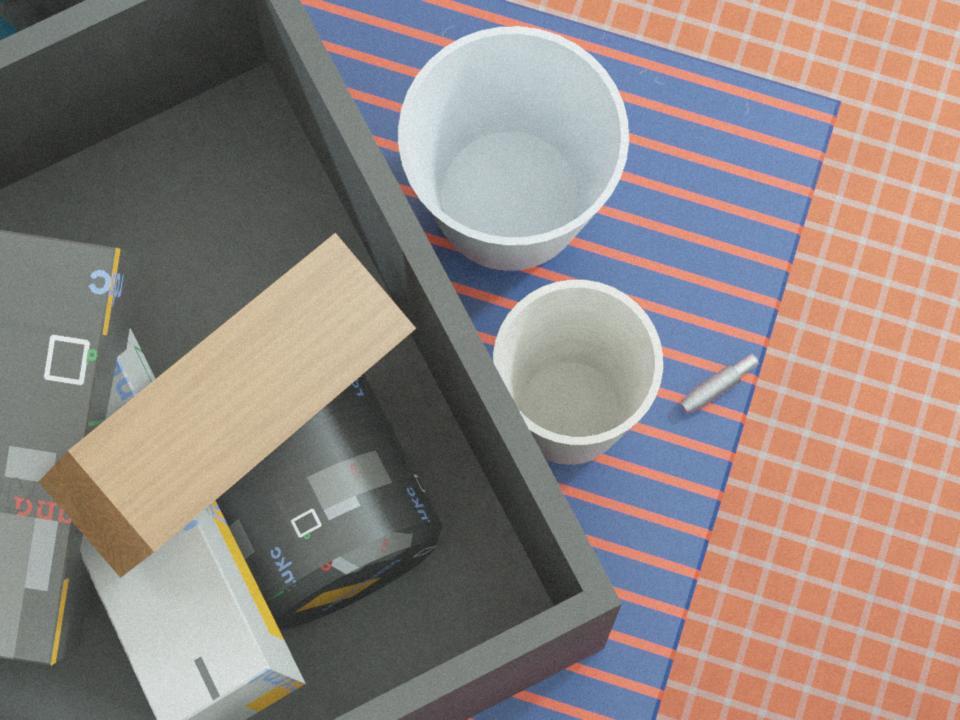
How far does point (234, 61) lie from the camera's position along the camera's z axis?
1.079 metres

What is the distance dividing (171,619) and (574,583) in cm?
14.8

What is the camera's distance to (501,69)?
1042 mm

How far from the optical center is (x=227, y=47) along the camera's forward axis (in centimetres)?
106.2

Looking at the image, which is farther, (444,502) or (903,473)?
(903,473)

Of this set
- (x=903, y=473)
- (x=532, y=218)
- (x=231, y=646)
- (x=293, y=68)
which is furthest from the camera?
(x=903, y=473)

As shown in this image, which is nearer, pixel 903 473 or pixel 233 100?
pixel 233 100

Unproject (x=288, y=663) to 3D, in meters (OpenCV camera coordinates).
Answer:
(-0.071, 0.112, 0.943)

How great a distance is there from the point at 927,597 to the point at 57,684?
2.831 ft

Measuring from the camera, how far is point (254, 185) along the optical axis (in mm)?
1084

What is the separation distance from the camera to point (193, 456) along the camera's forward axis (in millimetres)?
897

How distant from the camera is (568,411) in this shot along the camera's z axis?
1.060 m

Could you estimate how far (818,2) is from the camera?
185.6 centimetres

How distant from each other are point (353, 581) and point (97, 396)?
0.128 metres

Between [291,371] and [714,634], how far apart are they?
873 millimetres

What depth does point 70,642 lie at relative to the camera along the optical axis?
96.1 centimetres

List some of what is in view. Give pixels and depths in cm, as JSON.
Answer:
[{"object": "plug", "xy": [717, 385], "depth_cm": 105.8}, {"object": "cup", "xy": [513, 143], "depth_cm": 108.9}]

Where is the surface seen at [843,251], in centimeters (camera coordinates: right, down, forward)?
(25.8, -7.7, 181.0)
